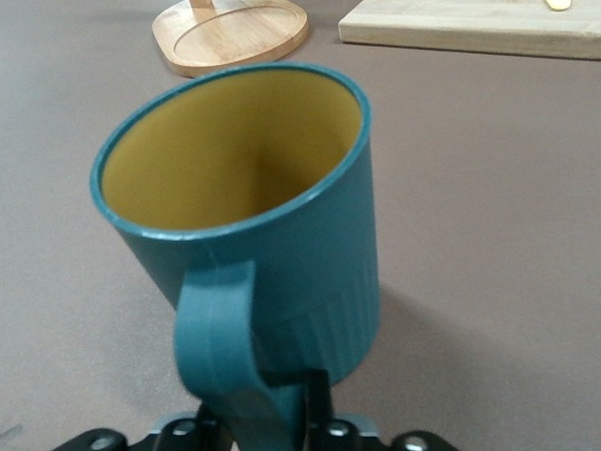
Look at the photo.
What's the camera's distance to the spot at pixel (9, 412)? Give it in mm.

191 millimetres.

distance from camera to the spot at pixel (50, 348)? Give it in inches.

8.4 inches.

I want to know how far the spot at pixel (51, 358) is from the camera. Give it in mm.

208 millimetres.

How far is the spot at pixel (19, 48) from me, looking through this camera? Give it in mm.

567 millimetres.

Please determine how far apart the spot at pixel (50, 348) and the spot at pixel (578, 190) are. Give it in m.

0.267 metres.

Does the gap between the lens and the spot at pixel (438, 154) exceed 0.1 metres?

Yes.

